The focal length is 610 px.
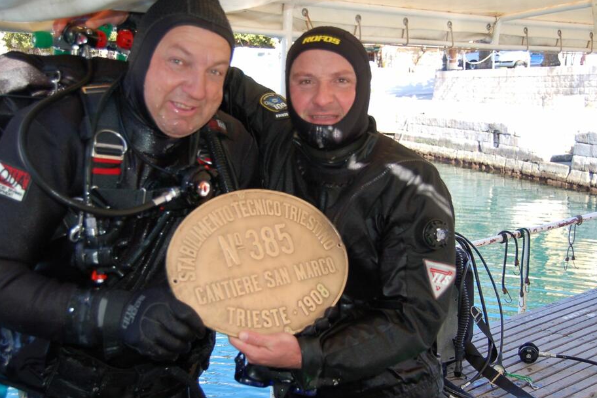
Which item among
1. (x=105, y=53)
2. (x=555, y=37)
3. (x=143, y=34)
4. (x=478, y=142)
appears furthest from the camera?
(x=478, y=142)

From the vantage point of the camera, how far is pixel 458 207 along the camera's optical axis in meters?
15.1

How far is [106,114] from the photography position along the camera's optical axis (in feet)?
5.91

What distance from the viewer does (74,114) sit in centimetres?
174

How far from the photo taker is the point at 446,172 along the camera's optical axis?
1928cm

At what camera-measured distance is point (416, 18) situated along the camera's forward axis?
12.8ft

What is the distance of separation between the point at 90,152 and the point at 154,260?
380 mm

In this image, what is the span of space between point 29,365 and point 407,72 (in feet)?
99.9

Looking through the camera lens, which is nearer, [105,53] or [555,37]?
[105,53]

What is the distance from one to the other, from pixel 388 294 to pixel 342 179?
389mm

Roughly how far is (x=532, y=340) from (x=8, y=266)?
136 inches

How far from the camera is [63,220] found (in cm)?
175

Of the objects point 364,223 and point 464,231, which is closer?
point 364,223

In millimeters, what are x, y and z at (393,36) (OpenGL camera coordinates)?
(614, 1048, -3951)

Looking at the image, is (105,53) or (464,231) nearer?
(105,53)

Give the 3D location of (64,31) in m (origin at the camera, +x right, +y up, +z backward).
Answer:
(-0.80, 0.57, -2.08)

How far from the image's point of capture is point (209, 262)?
1.65 meters

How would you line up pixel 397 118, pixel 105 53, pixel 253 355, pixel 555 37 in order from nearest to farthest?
pixel 253 355, pixel 105 53, pixel 555 37, pixel 397 118

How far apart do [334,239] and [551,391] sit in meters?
2.15

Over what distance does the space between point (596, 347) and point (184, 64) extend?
3.32m

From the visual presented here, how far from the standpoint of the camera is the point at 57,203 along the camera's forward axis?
1653 millimetres

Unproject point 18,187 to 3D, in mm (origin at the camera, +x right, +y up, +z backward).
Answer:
(-726, 30, -1579)

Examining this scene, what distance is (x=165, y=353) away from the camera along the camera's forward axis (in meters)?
1.55
